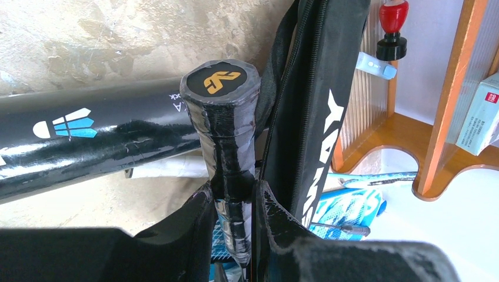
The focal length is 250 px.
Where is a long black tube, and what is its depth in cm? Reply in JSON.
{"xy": [80, 133], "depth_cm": 15.5}
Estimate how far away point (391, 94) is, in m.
0.496
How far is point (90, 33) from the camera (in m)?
0.187
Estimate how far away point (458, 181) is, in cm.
54.3
